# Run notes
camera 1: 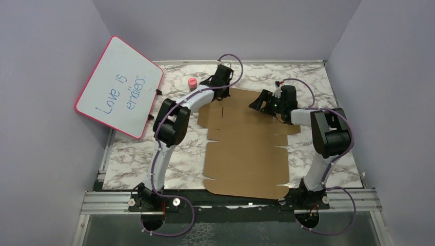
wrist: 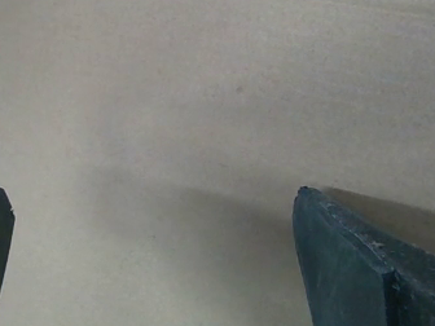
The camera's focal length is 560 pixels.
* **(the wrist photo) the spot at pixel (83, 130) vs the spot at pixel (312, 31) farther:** The spot at pixel (83, 130).
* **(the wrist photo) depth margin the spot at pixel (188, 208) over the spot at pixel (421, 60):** 4.2 cm.
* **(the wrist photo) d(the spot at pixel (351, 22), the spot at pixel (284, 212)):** 5.5 cm.
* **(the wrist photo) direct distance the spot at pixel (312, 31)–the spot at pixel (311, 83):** 1.4 cm.
